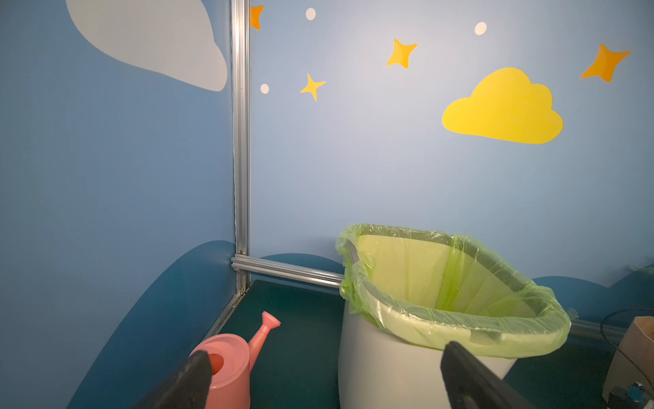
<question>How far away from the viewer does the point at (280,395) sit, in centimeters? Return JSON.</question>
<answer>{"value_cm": 43.5}</answer>
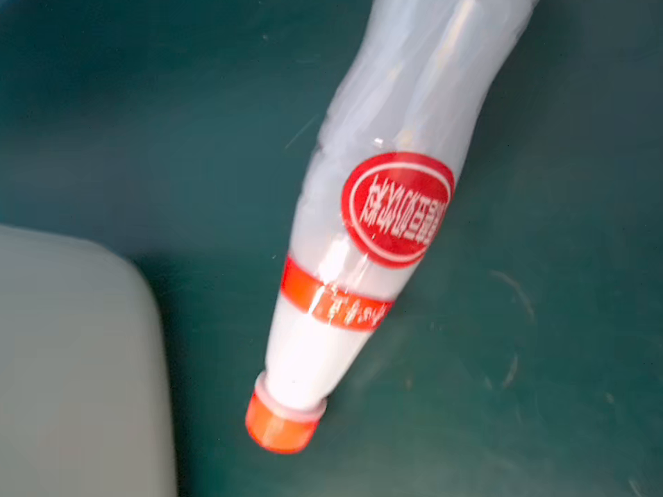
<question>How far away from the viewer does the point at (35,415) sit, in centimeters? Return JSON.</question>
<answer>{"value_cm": 17.9}</answer>
